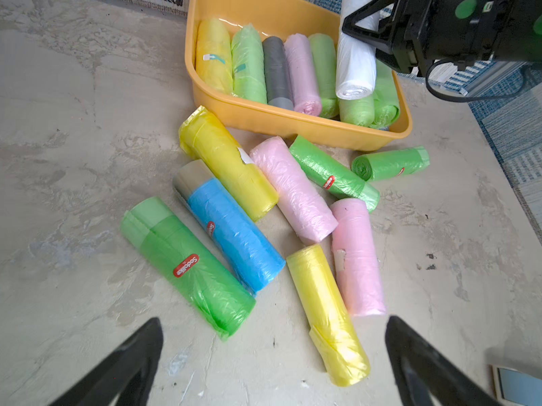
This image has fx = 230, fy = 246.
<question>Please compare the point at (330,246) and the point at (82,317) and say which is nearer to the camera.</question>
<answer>Comparing how far the point at (330,246) and the point at (82,317) are from the camera, the nearer is the point at (82,317).</answer>
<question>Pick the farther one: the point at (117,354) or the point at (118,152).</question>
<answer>Between the point at (117,354) and the point at (118,152), the more distant from the lens is the point at (118,152).</answer>
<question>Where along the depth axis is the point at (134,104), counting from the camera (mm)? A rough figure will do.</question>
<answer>The distance from the camera to the point at (134,104) comes out to 295 mm.</answer>
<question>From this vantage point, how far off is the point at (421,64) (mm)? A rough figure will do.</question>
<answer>From the lens, the point at (421,64) is about 248 mm away.</answer>
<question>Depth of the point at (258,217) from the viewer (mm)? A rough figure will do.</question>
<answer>The distance from the camera to the point at (258,217) comes out to 263 mm.</answer>
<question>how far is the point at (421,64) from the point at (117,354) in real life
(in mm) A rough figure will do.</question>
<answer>A straight line from the point at (117,354) to the point at (421,64) would be 337 mm long.</answer>
